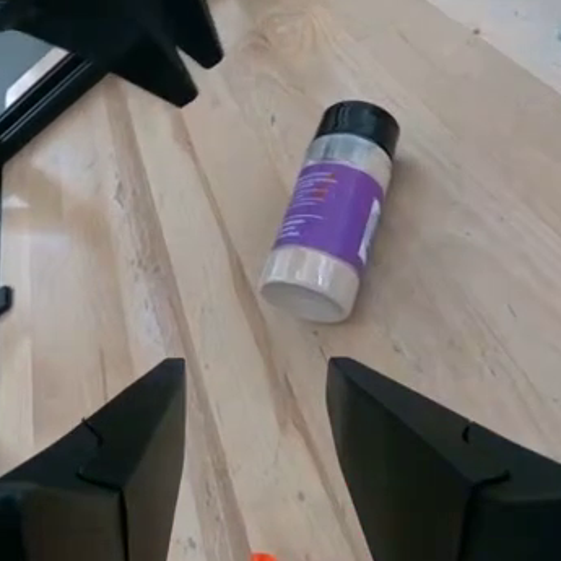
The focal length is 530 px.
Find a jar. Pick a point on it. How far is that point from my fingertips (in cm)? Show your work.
Where the fingertips would meet: pixel (255, 378), depth ≈ 10.9 cm
Jar: pixel (334, 212), depth ≈ 25.2 cm
Forward = object depth − fingertip depth = 25.2 − 10.9 = 14.3 cm
Right of the fingertips ≈ 5.2 cm
Down from the fingertips ≈ -5.5 cm
Straight-line distance = √(forward² + right² + down²) = √(14.3² + 5.2² + (-5.5)²) = 16.2 cm
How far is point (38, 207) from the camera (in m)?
0.529
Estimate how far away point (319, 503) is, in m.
0.235
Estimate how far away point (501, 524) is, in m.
0.054
